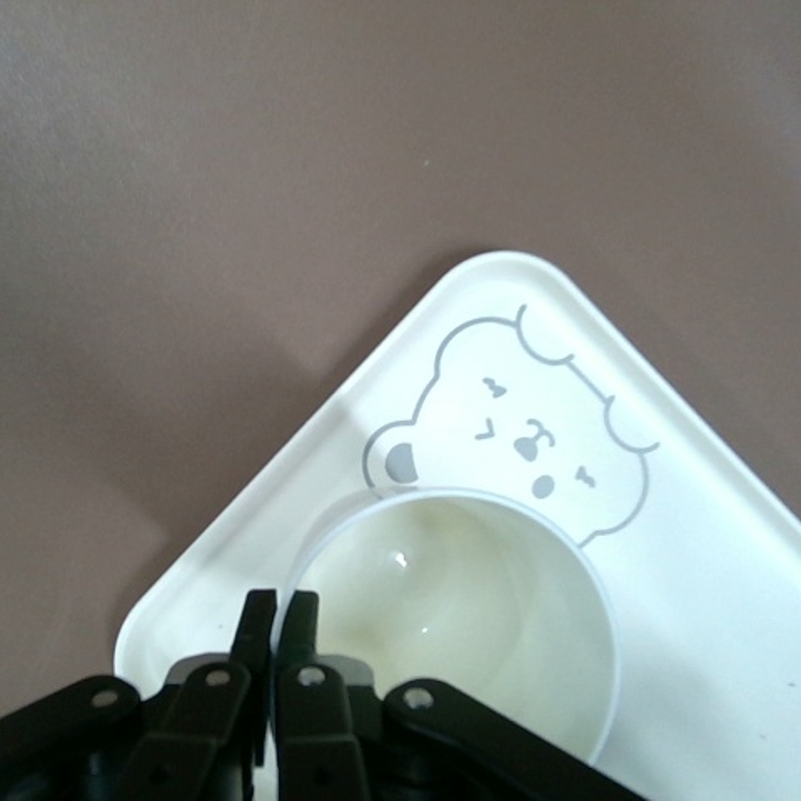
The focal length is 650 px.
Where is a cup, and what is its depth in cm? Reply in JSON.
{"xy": [458, 588], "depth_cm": 20.4}
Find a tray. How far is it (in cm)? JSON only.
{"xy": [506, 391], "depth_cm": 24.2}
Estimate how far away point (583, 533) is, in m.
0.250
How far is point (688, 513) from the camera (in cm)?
25.4
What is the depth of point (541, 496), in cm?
24.7
